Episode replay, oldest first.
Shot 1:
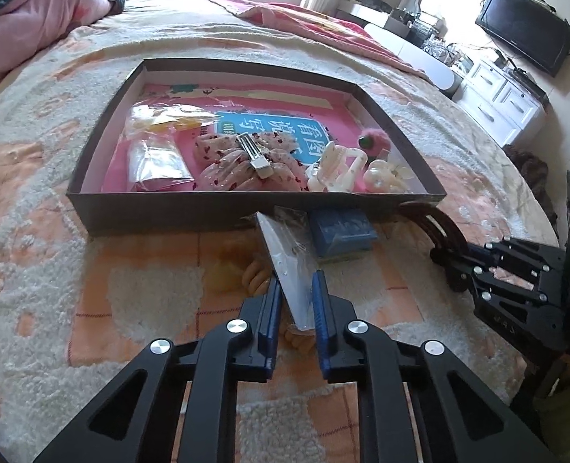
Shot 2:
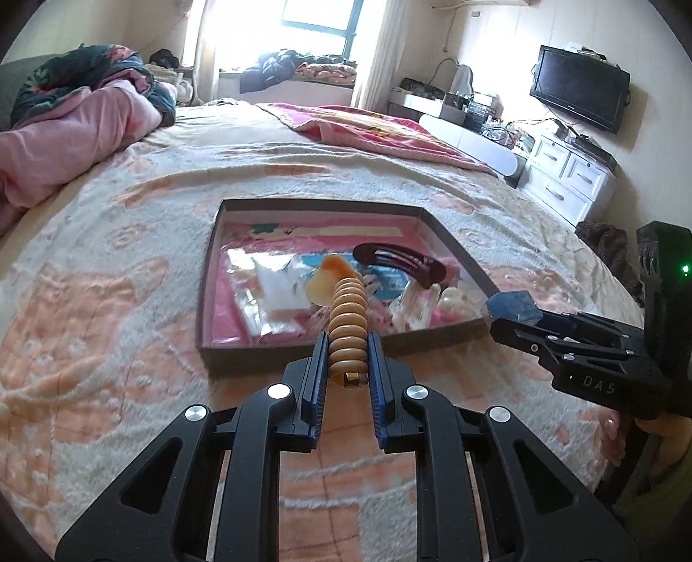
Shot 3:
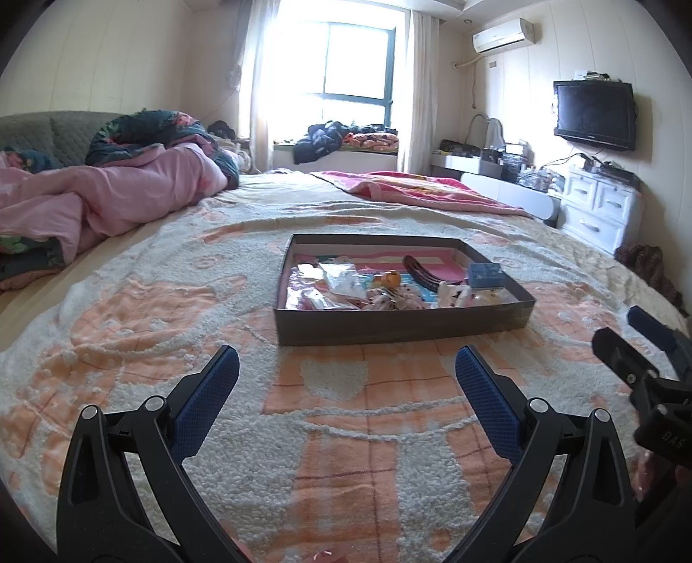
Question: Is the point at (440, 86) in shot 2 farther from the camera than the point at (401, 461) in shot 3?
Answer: Yes

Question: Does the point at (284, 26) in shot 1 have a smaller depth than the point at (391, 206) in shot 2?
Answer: No

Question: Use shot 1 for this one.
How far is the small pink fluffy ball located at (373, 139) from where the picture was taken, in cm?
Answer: 24

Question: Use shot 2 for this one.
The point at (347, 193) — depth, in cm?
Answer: 49

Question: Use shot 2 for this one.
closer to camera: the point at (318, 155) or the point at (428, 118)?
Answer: point at (318, 155)

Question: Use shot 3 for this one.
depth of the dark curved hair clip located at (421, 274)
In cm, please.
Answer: 37

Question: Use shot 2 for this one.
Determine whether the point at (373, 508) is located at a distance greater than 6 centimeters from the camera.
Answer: Yes

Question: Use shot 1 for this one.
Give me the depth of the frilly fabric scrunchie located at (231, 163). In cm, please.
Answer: 16

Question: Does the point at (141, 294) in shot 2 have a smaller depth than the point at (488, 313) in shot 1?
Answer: No

